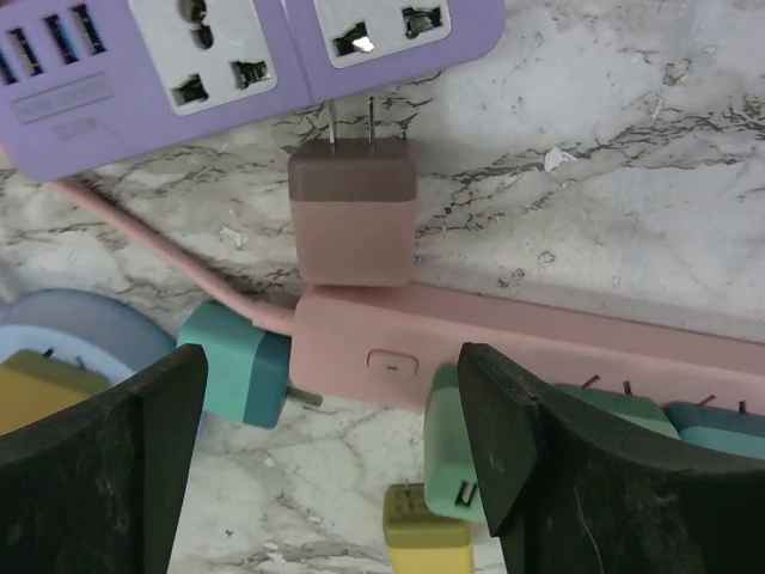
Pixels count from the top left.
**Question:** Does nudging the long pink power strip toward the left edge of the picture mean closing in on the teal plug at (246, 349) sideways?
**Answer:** yes

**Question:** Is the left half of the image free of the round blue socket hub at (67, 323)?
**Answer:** no

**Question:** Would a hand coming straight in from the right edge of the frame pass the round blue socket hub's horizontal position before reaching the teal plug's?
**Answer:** no

